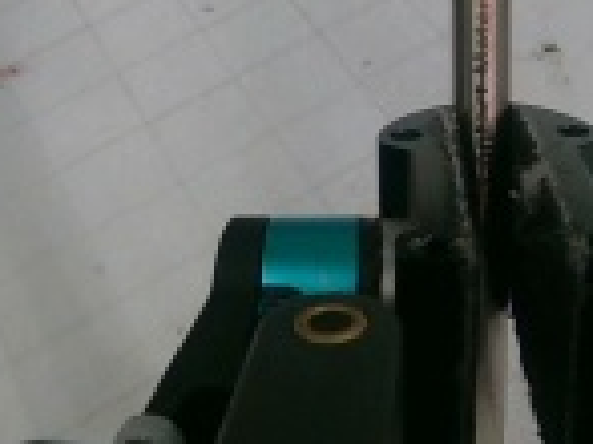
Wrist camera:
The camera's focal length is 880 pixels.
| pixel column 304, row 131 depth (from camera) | 204 millimeters |
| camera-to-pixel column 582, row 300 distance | 76 millimeters |
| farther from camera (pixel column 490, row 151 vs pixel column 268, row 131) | Pixel column 268, row 131 |
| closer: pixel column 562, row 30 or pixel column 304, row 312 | Pixel column 304, row 312 |
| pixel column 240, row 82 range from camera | 215 millimeters |
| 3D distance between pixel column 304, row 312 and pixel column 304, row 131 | 135 millimeters |
